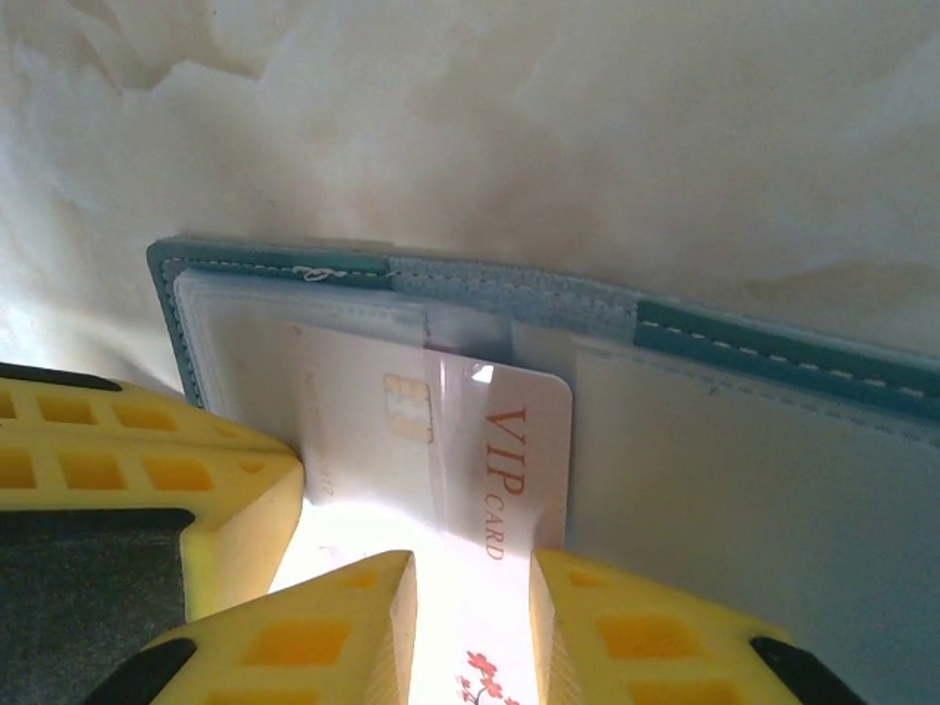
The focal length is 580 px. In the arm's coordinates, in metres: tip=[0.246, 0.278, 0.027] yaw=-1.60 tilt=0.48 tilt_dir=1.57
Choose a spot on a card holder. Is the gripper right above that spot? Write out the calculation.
Card holder: pixel (755, 463)
Where the gripper would land: (496, 543)
Offset right in the picture ≈ 0.036 m
Offset up in the picture ≈ 0.024 m
Picture right, in the arm's axes = (cos(yaw), sin(yaw)) = (cos(-1.60), sin(-1.60)) = (-0.029, -1.000)
Picture up, in the arm's axes = (-sin(yaw), cos(yaw)) = (1.000, -0.029)
Move = offset right × picture right + offset up × picture up = 0.036 × (-0.029, -1.000) + 0.024 × (1.000, -0.029) = (0.023, -0.037) m
Goal = tip + move = (0.246, 0.278) + (0.023, -0.037) = (0.269, 0.241) m
Distance to move = √(0.023² + (-0.037)²) = 0.044 m
Lined up (within 0.02 m)? 0.044 ≥ 0.02, so no
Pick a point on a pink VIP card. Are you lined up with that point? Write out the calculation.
Pink VIP card: pixel (438, 448)
Where the gripper would land: (496, 543)
Offset right in the picture ≈ -0.010 m
Offset up in the picture ≈ 0.016 m
Picture right, in the arm's axes = (cos(yaw), sin(yaw)) = (cos(-1.60), sin(-1.60)) = (-0.029, -1.000)
Picture up, in the arm's axes = (-sin(yaw), cos(yaw)) = (1.000, -0.029)
Move = offset right × picture right + offset up × picture up = -0.010 × (-0.029, -1.000) + 0.016 × (1.000, -0.029) = (0.016, 0.010) m
Goal = tip + move = (0.246, 0.278) + (0.016, 0.010) = (0.262, 0.288) m
Distance to move = √(0.016² + 0.010²) = 0.019 m
Lined up (within 0.02 m)? 0.019 < 0.02, so yes
